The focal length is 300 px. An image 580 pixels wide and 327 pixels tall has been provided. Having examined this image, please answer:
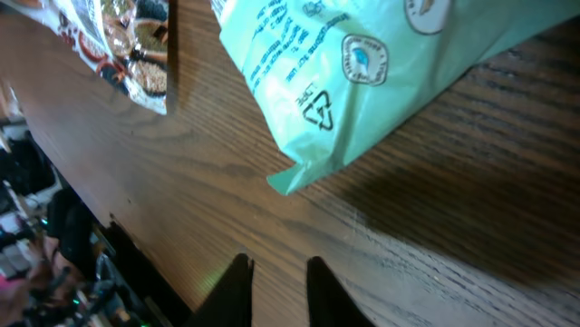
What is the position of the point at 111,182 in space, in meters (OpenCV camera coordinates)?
(-0.183, 0.021, 0.304)

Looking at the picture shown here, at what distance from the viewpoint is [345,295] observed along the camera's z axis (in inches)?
2.62

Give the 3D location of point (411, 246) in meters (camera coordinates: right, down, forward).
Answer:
(0.040, 0.027, 0.094)

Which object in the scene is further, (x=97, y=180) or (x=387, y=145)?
(x=97, y=180)

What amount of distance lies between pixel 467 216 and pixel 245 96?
8.9 cm

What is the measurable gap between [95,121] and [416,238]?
0.29 metres

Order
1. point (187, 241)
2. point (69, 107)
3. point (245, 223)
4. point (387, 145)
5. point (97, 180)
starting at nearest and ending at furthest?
point (387, 145), point (245, 223), point (187, 241), point (69, 107), point (97, 180)

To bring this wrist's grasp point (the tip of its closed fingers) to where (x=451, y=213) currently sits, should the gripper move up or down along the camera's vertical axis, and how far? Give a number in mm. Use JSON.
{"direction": "up", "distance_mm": 21}

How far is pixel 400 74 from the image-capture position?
6.2 cm

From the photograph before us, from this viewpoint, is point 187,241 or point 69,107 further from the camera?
point 69,107

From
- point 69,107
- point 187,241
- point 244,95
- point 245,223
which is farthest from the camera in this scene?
point 69,107

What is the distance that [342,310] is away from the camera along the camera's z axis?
2.38 inches

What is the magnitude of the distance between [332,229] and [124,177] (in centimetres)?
22.9

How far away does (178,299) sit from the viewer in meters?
0.29

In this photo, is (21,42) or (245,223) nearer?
(245,223)

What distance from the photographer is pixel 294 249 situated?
0.14m

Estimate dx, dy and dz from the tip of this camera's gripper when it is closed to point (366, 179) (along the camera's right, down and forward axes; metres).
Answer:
(0.026, -0.029, 0.002)

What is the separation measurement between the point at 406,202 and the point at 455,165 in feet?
0.06

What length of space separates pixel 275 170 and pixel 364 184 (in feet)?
0.13

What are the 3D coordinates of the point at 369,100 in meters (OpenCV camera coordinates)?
(0.018, -0.014, 0.065)

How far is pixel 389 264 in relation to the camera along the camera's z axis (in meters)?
0.10

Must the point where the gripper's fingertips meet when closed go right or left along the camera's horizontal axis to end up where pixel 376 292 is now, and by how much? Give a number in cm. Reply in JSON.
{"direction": "right", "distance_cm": 3.4}

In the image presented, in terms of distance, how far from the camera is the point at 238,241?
0.17 meters

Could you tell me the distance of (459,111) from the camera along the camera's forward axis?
0.236ft

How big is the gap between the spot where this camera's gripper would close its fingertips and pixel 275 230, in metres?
0.05

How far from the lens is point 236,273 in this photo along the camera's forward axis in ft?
0.25

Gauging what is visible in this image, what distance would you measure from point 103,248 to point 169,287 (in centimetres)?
10.5
